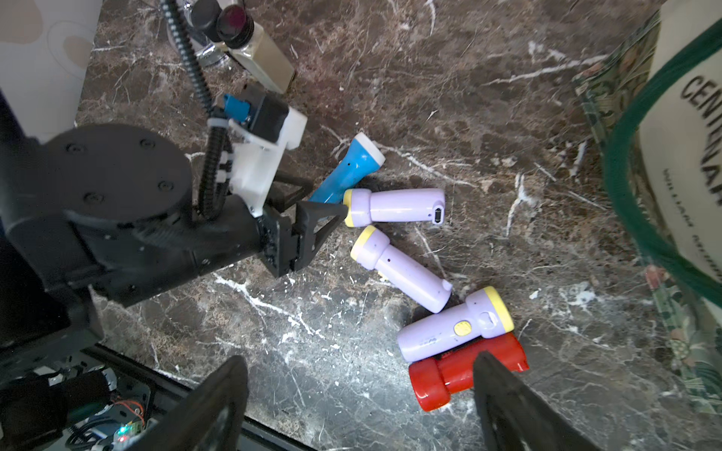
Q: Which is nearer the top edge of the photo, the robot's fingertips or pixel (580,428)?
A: The robot's fingertips.
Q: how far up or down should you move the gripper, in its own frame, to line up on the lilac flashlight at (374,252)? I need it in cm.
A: Down: 7.0 cm.
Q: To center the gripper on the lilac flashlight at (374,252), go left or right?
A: Right.
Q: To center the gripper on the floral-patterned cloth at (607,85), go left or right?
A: Right.
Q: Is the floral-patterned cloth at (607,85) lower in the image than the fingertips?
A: No.
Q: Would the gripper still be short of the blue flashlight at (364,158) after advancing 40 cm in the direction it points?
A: No.
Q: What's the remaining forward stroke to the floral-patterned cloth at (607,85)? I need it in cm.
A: About 24.4 cm.
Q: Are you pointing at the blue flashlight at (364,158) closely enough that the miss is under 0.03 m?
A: Yes.
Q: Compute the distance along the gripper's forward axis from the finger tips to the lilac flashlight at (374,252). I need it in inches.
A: About 7.3 in.
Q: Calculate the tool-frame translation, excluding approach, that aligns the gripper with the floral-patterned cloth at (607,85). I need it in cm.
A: Right: 26.5 cm, up: 9.1 cm.
